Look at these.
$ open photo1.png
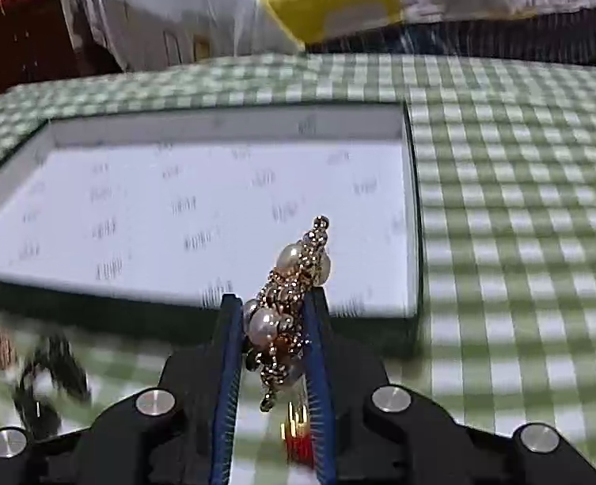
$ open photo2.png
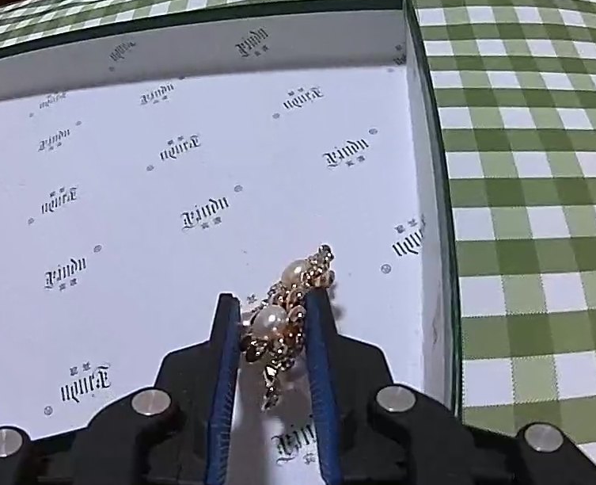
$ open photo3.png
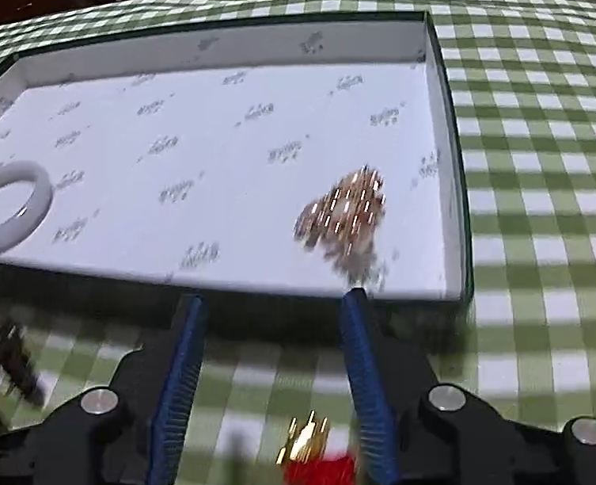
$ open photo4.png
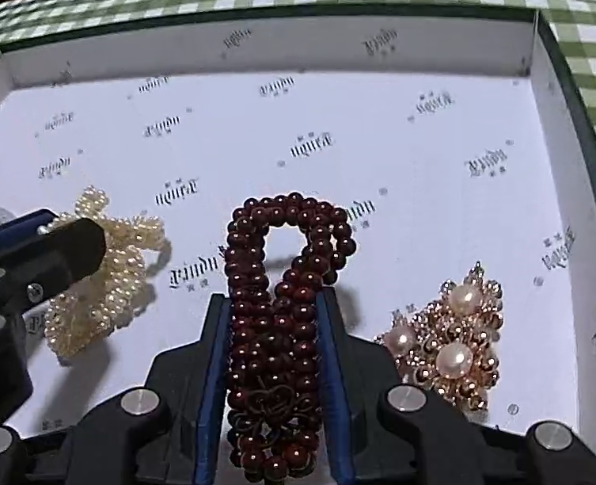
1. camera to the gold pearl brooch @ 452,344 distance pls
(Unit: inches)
Approximately 4.6 inches.
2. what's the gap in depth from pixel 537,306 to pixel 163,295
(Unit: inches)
Approximately 1.0 inches.
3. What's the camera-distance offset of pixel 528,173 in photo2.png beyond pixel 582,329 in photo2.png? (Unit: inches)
Approximately 1.6 inches.
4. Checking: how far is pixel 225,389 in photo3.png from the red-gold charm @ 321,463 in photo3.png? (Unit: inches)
Approximately 1.9 inches.
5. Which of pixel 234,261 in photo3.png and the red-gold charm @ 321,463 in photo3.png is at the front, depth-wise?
The red-gold charm @ 321,463 in photo3.png.
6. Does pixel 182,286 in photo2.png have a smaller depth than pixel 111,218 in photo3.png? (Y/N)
Y.
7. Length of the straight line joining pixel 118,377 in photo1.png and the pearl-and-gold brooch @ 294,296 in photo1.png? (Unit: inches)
Approximately 5.6 inches.
